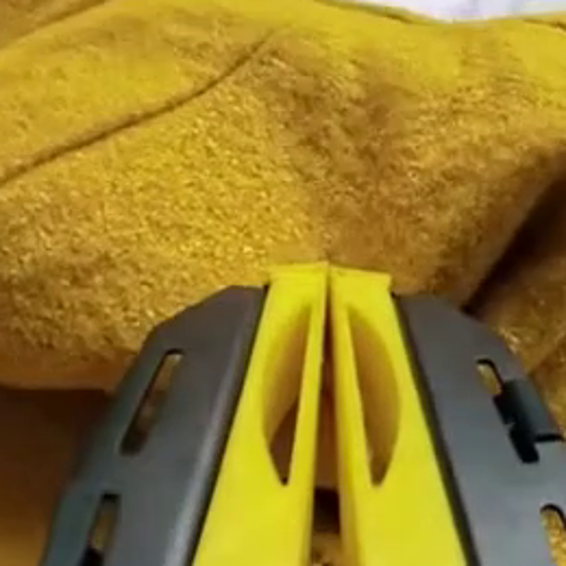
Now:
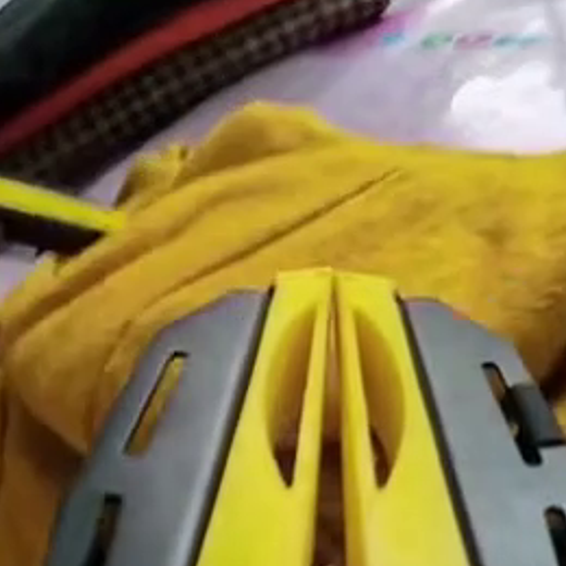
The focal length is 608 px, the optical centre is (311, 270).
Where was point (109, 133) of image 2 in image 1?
out of view
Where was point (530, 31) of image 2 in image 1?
out of view
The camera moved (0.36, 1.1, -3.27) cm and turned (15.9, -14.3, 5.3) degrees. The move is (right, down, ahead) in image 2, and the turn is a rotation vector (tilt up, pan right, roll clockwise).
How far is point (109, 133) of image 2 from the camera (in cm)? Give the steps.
Same point in image 1: out of view, so can't triangulate
Depth: about 66.8 cm
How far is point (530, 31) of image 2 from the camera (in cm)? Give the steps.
Same point in image 1: out of view, so can't triangulate
Depth: about 53.3 cm
